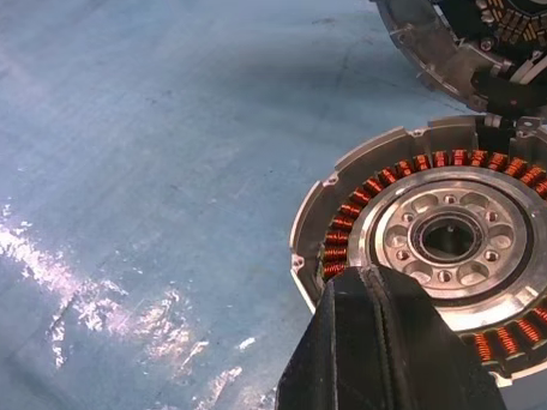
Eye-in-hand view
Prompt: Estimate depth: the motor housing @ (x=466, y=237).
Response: 0.146 m.

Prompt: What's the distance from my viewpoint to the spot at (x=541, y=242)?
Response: 0.129 m.

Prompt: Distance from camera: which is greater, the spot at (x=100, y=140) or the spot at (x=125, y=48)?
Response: The spot at (x=125, y=48).

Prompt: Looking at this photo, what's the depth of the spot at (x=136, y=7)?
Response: 0.414 m.

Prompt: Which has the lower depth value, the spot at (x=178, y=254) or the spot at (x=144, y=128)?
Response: The spot at (x=178, y=254).

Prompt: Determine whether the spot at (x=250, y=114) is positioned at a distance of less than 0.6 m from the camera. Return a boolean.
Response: True

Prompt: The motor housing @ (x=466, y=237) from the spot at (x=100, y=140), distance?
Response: 0.228 m.

